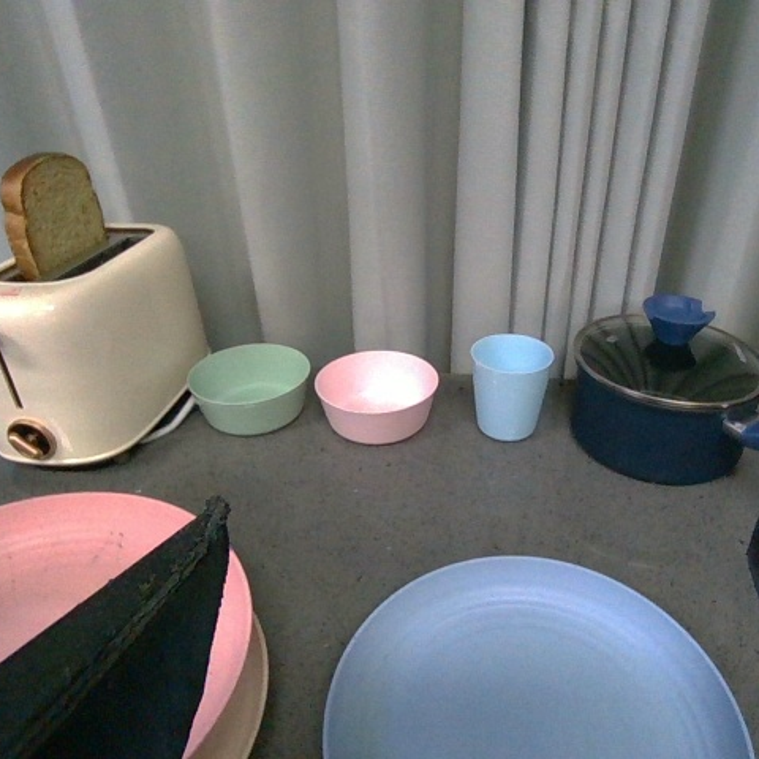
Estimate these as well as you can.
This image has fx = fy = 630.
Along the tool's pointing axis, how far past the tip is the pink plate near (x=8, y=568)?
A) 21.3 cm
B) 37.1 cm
A
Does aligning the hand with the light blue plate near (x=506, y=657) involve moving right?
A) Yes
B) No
A
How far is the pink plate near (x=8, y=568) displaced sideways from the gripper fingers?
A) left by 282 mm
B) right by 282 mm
A
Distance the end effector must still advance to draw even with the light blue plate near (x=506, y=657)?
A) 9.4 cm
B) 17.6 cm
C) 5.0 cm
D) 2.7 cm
B
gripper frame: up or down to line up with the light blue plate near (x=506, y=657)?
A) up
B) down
B
